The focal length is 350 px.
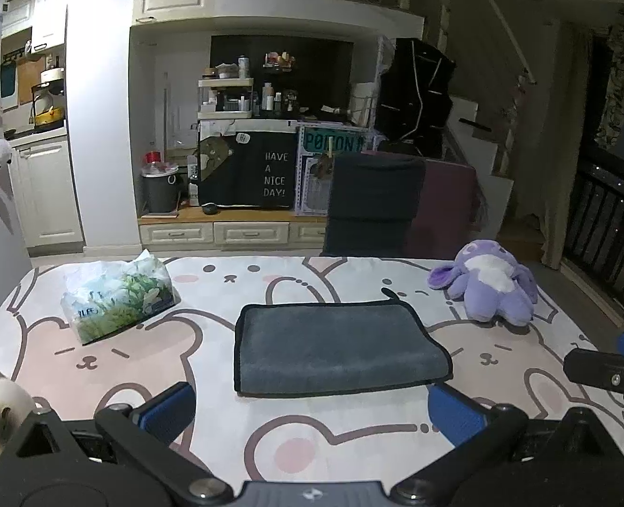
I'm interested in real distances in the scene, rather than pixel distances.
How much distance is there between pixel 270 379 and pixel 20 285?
1.976 feet

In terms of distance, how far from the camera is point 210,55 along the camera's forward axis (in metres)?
2.068

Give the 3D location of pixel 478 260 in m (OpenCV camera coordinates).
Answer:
(0.336, 0.005, 0.662)

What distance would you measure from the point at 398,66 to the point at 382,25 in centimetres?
27.8

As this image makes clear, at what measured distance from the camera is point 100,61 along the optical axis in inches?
62.26

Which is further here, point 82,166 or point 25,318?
point 82,166

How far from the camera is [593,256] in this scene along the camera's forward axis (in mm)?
2297

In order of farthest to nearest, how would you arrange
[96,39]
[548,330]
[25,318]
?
[96,39] > [548,330] > [25,318]

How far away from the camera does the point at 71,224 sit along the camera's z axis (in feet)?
6.734

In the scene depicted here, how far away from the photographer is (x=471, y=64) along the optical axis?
192.5 cm

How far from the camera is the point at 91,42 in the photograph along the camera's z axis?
1500mm

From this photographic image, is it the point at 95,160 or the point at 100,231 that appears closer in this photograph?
the point at 95,160

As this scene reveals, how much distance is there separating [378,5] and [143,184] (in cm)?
182.1

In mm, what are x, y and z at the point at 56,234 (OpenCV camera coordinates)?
(-1822, -204, 2058)

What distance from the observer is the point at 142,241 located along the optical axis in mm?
2182

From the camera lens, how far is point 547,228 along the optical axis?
2628 millimetres

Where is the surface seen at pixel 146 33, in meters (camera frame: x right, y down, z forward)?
(-1.027, -1.450, 1.753)

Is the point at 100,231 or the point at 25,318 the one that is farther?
the point at 100,231

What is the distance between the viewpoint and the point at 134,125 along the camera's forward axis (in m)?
1.900

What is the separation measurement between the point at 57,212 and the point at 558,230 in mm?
3931

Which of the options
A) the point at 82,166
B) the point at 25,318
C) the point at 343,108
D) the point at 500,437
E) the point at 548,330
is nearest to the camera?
the point at 500,437

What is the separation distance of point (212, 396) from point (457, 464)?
15.78 inches

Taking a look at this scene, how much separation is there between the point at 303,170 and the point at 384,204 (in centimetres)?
90.2
